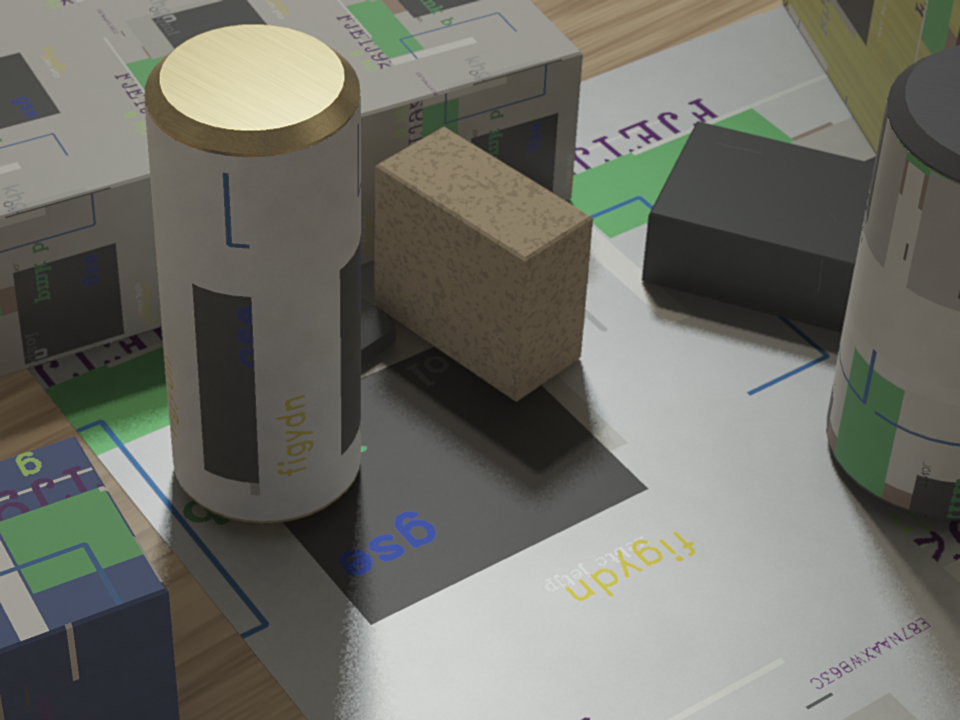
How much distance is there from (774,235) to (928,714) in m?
0.167

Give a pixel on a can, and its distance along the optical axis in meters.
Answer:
[259, 268], 0.557 meters

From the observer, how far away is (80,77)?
0.678 metres

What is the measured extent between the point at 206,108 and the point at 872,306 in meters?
0.188

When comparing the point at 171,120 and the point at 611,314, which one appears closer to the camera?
the point at 171,120

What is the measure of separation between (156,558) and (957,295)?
0.225 meters

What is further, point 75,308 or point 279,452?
point 75,308

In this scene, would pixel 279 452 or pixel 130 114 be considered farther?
pixel 130 114

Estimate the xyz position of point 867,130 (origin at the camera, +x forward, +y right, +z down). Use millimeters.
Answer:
(765, 132, -78)

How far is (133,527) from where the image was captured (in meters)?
0.620

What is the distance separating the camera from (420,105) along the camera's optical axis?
67.8cm

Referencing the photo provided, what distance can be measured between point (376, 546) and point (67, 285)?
0.402ft

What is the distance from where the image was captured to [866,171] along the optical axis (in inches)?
27.86

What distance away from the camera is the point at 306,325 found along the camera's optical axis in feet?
1.883

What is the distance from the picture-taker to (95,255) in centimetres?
65.2

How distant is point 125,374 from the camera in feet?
2.185

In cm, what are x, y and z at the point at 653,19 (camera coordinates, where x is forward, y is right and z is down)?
(81.9, 6.3, -12.4)

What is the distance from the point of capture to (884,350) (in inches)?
23.74
